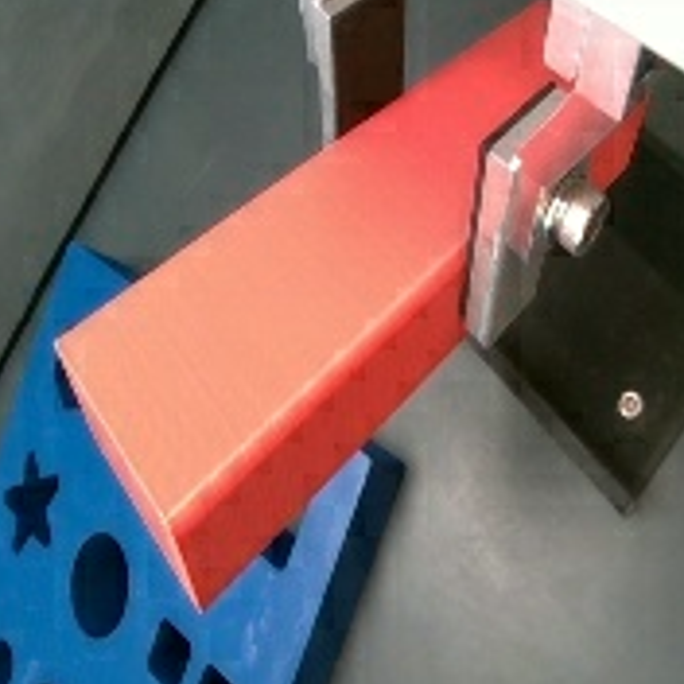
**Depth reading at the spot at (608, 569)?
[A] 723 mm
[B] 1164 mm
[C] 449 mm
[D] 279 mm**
D

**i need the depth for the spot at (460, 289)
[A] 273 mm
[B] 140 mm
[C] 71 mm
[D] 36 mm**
B

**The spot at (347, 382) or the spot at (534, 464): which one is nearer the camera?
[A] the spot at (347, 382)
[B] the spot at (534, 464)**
A

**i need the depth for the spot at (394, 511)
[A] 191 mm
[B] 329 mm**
B

